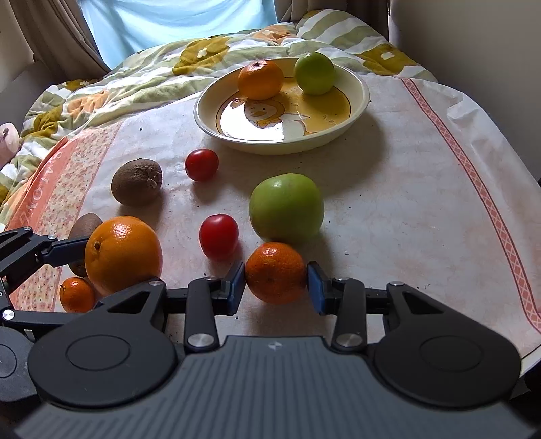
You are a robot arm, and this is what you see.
Is the mandarin at pixel (x=275, y=273) less than 27 cm out from the lens? Yes or no? Answer: yes
Give the depth of point (x=253, y=137) relative to the camera. Give it in cm. Answer: 26.3
Camera-to-point (x=143, y=23) range? Give it in cm. Answer: 107.9
Tell me how far into the scene the tangerine at pixel (x=260, y=79) sits, measured from the camera. Give it in cm. Answer: 27.6
